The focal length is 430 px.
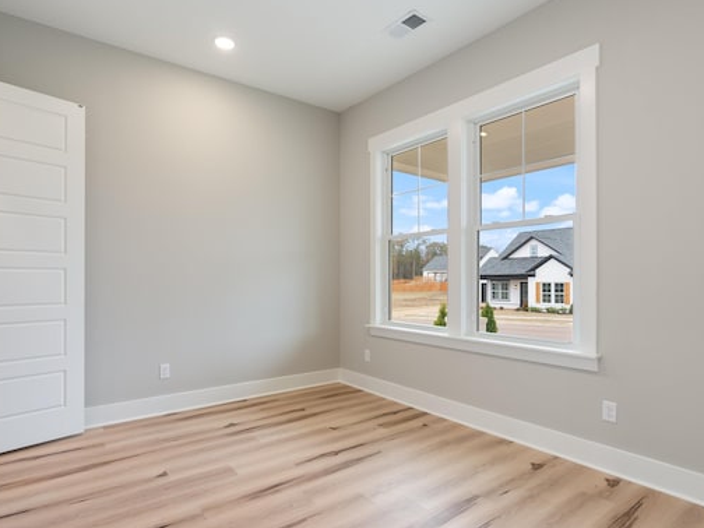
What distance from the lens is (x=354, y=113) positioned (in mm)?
4637

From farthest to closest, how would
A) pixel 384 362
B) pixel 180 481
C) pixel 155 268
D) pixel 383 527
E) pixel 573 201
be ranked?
pixel 384 362, pixel 155 268, pixel 573 201, pixel 180 481, pixel 383 527

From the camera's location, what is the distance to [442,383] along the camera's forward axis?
141 inches

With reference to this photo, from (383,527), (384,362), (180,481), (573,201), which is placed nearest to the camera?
(383,527)

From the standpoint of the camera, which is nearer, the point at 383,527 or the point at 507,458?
the point at 383,527

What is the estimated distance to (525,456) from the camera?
109 inches

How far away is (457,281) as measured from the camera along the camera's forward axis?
3517 millimetres

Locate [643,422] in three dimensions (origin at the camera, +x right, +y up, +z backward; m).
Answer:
(1.63, -0.89, -2.45)

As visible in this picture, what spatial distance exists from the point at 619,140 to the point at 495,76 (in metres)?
1.08

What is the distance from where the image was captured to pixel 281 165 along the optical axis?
4.32m

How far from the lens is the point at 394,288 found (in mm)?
4338

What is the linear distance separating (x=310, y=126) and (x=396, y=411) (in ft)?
9.81

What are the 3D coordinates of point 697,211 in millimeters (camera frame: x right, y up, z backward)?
(1796, 271, -2291)

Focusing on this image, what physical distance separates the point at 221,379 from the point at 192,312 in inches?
26.9

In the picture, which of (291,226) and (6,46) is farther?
(291,226)

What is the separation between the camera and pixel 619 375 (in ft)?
8.35

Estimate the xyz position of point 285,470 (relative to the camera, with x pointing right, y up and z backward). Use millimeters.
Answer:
(-399, -1234, -2528)

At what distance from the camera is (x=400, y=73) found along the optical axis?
3.91 meters

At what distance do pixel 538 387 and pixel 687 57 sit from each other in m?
2.08

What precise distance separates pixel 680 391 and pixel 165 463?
2.97 m

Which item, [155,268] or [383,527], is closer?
[383,527]

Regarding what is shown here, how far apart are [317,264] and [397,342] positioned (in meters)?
1.22

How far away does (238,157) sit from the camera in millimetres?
4013
